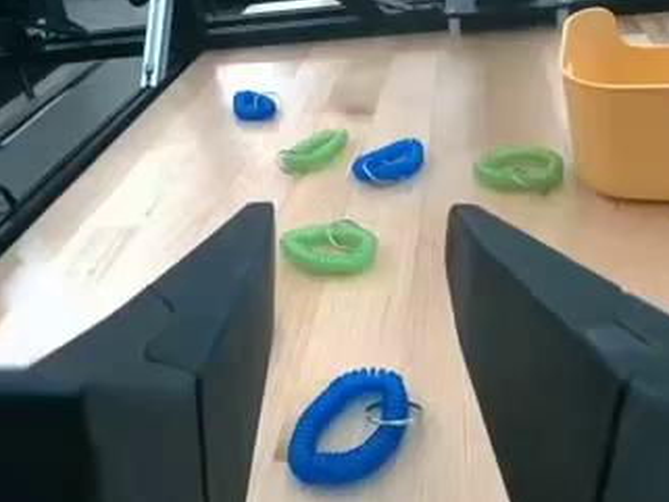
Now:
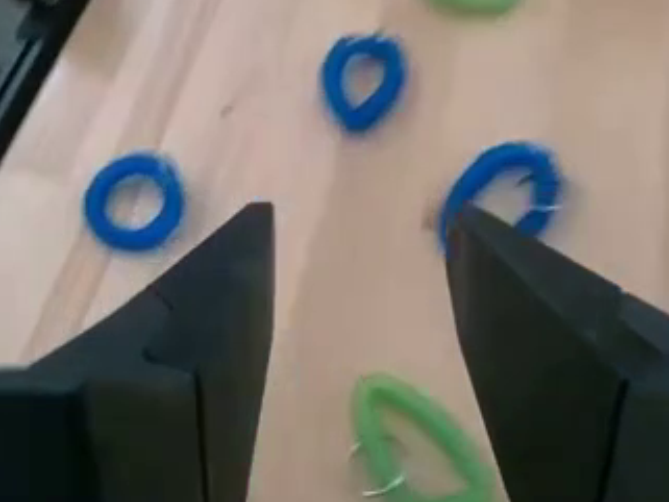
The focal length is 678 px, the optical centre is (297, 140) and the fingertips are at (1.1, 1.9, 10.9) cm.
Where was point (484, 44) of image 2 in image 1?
[339, 296]
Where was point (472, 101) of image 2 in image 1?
[328, 340]
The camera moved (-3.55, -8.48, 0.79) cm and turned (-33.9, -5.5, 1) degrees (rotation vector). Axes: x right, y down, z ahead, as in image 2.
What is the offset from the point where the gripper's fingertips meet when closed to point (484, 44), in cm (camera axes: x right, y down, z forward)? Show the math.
Same point in image 1: (339, 296)
Lens distortion: small
Without the rotation = (339, 296) rotated by (33.9, 5.5, -1) degrees = (409, -122)
Shift in y = -122 - 44 = -166 px
Pixels from centre = -122 - 140 = -262 px
Depth = (focal length * move down - pixels from centre * move ahead) / shift = (678 * (-8.48) - (-262) * 0.79) / (-166) = (-5749.44 - (-206.98)) / (-166) = -5542.46 / (-166) = 33.4 cm
Right of the camera = (x - centre x) * depth / focal length = (484 - 297) * 33.4 / 678 = 9.2 cm
Down from the camera = (y - centre y) * depth / focal length = (44 - 140) * 33.4 / 678 = -4.7 cm
From the fingertips = (right, down, depth) - fingertips = (9.2, -4.7, 33.4) - (1.1, 1.9, 10.9) = (8.1, -6.6, 22.5) cm
Between the fingers? no
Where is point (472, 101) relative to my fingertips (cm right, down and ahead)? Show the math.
Same point in image 1: (328, 340)
Lens distortion: small
Without the rotation = (328, 340) rotated by (33.9, 5.5, -1) degrees = (396, -75)
Shift in y = -75 - 101 = -176 px
Pixels from centre = -75 - 140 = -215 px
Depth = (focal length * move down - pixels from centre * move ahead) / shift = (678 * (-8.48) - (-215) * 0.79) / (-176) = (-5749.44 - (-169.85)) / (-176) = -5579.59 / (-176) = 31.7 cm
Right of the camera = (x - centre x) * depth / focal length = (472 - 297) * 31.7 / 678 = 8.2 cm
Down from the camera = (y - centre y) * depth / focal length = (101 - 140) * 31.7 / 678 = -1.8 cm
From the fingertips = (right, down, depth) - fingertips = (8.2, -1.8, 31.7) - (1.1, 1.9, 10.9) = (7.1, -3.7, 20.8) cm
Between the fingers? no
